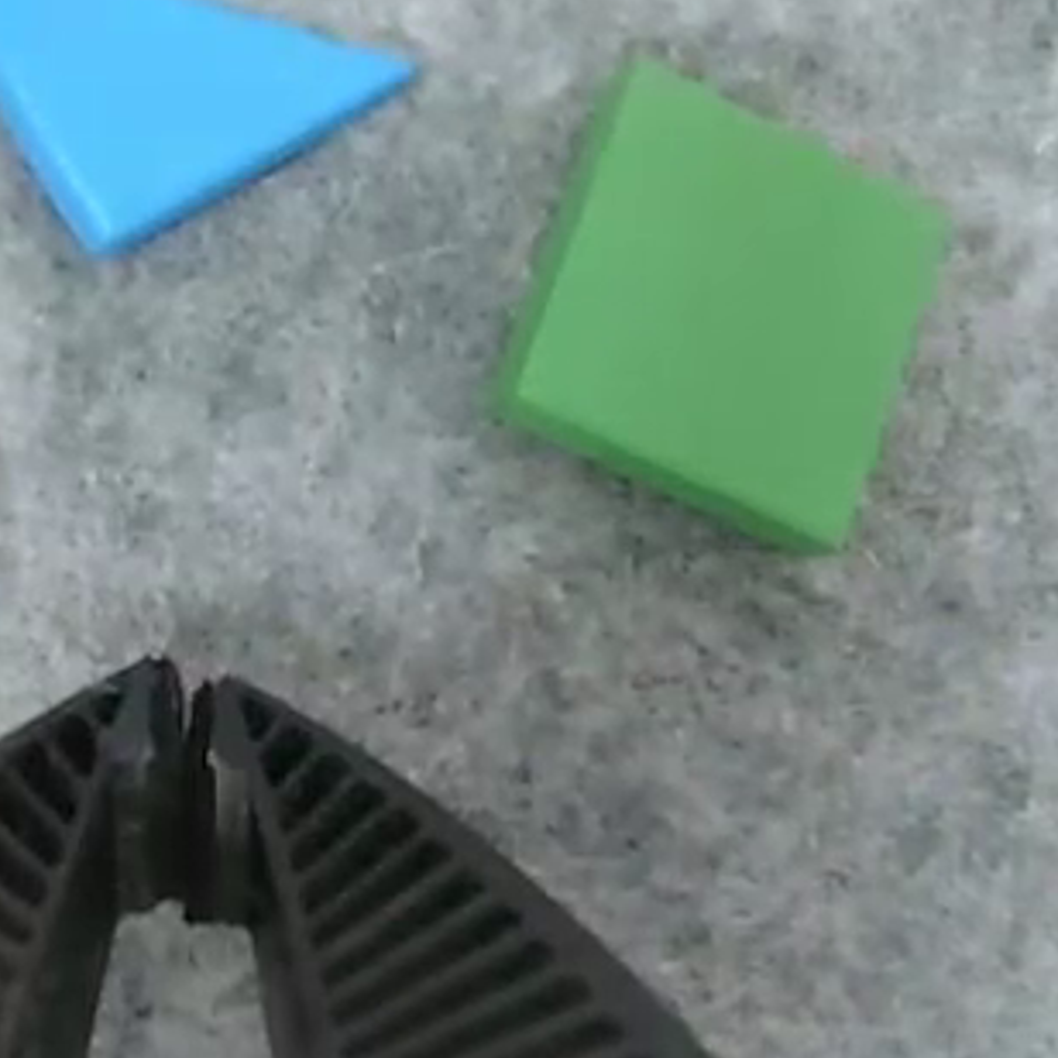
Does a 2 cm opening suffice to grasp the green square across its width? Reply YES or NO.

NO

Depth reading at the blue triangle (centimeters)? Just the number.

13.6

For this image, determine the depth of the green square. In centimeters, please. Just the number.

14.3

